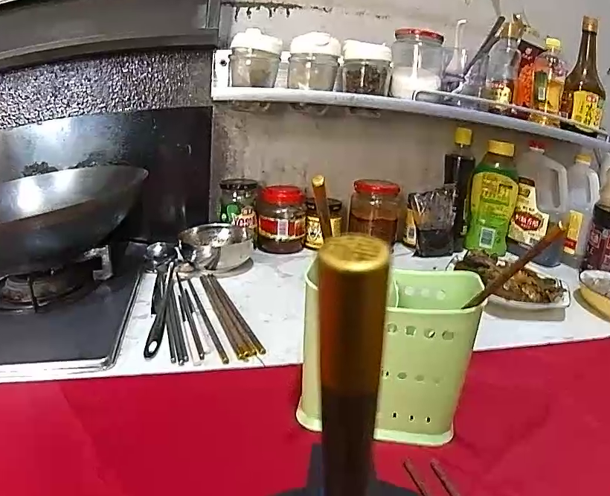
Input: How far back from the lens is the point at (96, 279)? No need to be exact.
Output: 64 cm
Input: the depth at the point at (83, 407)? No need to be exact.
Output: 38 cm
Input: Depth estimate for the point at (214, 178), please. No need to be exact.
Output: 84 cm
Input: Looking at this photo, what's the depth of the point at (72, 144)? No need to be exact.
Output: 75 cm
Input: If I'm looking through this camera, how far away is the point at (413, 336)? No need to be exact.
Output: 33 cm
